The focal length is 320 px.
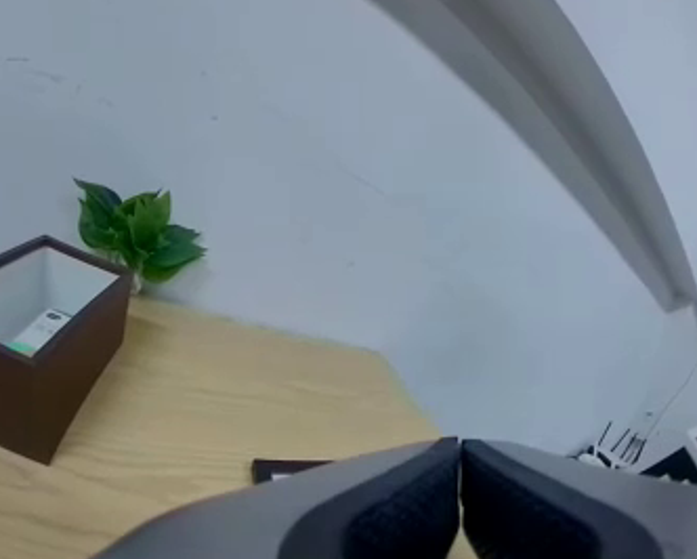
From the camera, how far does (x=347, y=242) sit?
621 millimetres

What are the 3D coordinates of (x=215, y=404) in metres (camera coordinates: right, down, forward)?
(-0.168, 0.148, 0.386)

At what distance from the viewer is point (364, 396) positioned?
0.530m

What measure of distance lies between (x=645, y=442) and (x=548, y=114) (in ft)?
7.978

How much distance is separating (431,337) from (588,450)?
5.427 feet

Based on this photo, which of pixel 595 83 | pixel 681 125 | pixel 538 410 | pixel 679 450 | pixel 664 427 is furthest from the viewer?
pixel 664 427

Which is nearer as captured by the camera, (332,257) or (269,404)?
(269,404)

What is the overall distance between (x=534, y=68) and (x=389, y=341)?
0.743 m

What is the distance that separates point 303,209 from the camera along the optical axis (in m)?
0.579

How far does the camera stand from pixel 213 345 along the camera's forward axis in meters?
0.499

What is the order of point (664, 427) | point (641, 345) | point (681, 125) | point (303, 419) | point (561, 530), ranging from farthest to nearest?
point (664, 427)
point (641, 345)
point (681, 125)
point (303, 419)
point (561, 530)

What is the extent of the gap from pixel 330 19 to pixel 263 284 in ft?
1.566

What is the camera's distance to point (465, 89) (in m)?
0.572

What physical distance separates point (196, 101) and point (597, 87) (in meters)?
0.790

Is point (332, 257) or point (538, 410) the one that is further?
point (538, 410)

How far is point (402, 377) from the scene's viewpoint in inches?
30.00

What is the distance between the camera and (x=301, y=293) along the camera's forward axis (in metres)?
0.627

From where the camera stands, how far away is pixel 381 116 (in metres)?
0.557

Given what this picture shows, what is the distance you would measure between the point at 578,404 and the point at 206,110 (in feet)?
5.485

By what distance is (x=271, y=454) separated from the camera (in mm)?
345

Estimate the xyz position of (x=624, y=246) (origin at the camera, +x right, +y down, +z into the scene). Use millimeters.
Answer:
(1035, -136, 900)

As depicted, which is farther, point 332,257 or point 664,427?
point 664,427

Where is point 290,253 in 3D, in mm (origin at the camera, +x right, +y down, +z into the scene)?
(-105, -47, 598)
